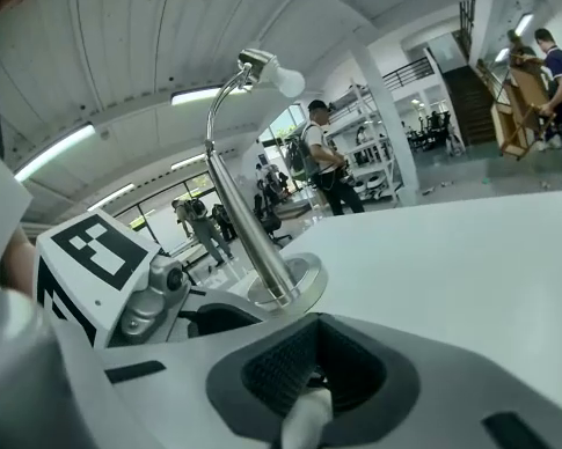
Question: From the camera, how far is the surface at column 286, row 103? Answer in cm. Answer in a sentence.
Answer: From the viewpoint of this photo, the surface at column 286, row 103 is 370 cm away.

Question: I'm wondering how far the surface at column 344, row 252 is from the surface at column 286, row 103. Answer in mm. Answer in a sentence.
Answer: Taking depth into account, the surface at column 286, row 103 and the surface at column 344, row 252 are 4463 mm apart.

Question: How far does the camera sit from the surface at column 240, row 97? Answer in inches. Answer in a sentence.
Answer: The depth of the surface at column 240, row 97 is 123 in.

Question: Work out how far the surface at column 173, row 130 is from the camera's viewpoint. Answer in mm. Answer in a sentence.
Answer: The camera sees the surface at column 173, row 130 at a depth of 3253 mm.

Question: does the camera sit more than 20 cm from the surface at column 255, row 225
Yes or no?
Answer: Yes.

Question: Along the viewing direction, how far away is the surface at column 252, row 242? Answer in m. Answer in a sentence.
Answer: The estimated depth of the surface at column 252, row 242 from the camera is 0.25 m.

